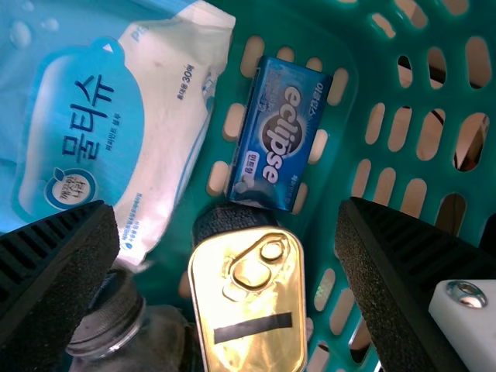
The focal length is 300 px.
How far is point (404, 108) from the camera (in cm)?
14.7
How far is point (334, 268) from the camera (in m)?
0.17
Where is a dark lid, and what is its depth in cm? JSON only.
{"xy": [108, 316], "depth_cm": 13.9}
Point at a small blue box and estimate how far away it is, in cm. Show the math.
Location: (279, 131)
Edge pixels: (254, 205), (296, 66)
Apparent size = sqrt((296 - 254)**2 + (205 - 66)**2) = 145 px
Real size ~ 7.5 cm
Depth = focal length * real size / apparent size = 300 * 7.5 / 145 = 15.5 cm
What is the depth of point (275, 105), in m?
0.15
